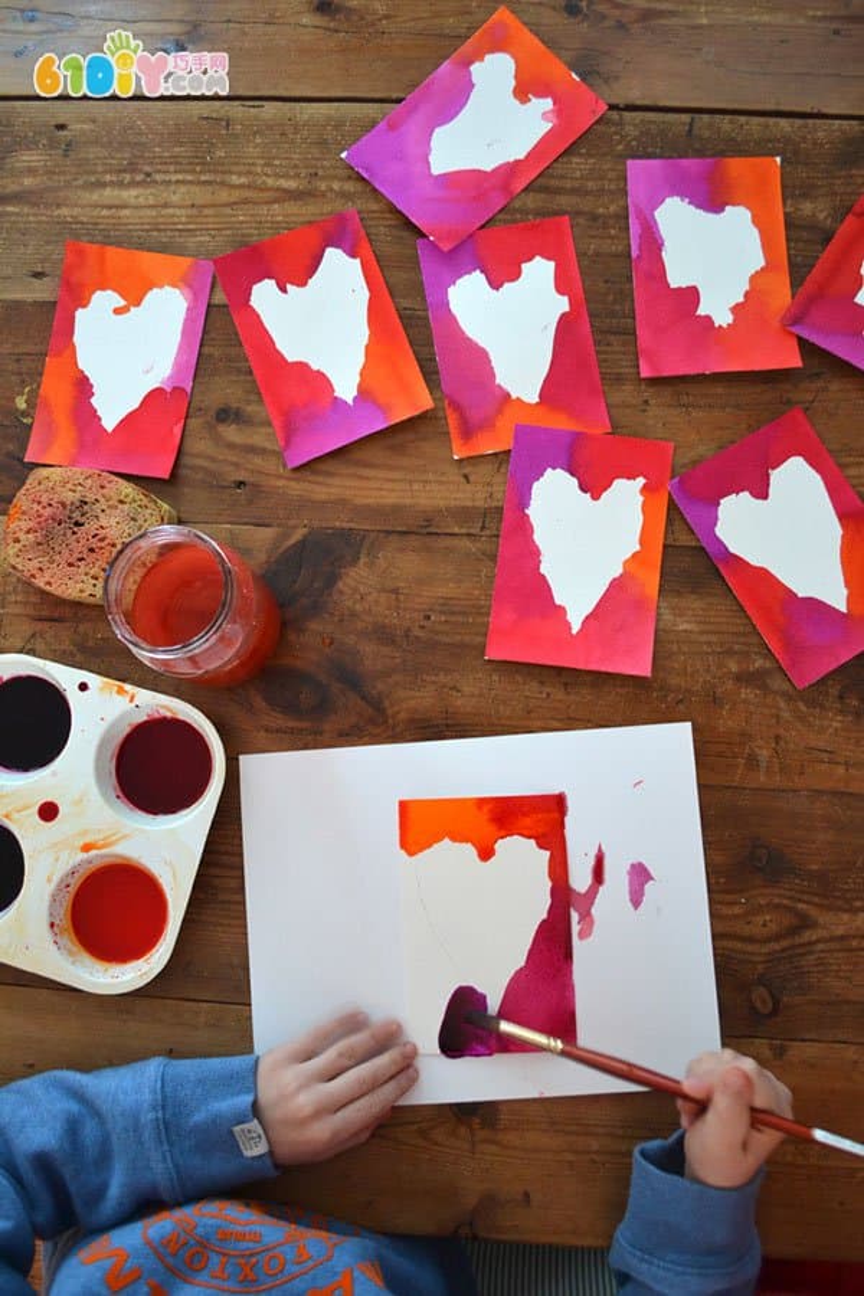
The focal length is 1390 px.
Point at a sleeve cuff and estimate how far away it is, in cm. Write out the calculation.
Position in the image: (209, 1126)
Opposite edges: (206, 1059), (213, 1191)
Span in pixels = √((213 − 206)² + (1191 − 1059)²) = 132 px
Real span ≈ 7.5 cm
Distance = focal length × real span / span in pixels = 1390 × 7.5 / 132 = 79.0 cm
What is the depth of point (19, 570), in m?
0.83
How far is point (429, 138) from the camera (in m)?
0.85
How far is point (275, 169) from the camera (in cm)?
85.2
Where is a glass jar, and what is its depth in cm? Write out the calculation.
Position in the image: (190, 606)
Opposite edges: (114, 556), (268, 657)
Span in pixels = √((268 − 114)² + (657 − 556)²) = 184 px
Real span ≈ 10.5 cm
Distance = focal length × real span / span in pixels = 1390 × 10.5 / 184 = 79.3 cm
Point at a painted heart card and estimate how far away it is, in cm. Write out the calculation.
Position in the image: (323, 337)
Opposite edges: (285, 234), (357, 438)
Span in pixels = √((357 − 285)² + (438 − 234)²) = 216 px
Real span ≈ 13.2 cm
Distance = focal length × real span / span in pixels = 1390 × 13.2 / 216 = 84.9 cm
